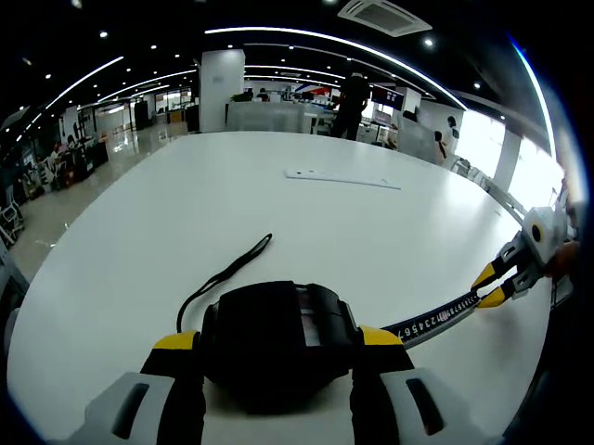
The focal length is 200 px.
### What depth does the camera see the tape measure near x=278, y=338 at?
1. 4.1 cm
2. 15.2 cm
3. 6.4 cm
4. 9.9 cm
3

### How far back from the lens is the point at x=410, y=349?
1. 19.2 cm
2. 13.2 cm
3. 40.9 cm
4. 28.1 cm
2

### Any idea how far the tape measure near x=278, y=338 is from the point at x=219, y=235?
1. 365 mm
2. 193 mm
2

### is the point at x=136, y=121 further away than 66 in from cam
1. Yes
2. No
1

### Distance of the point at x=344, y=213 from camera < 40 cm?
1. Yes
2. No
1

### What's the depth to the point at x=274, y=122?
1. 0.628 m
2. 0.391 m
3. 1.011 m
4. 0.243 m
3

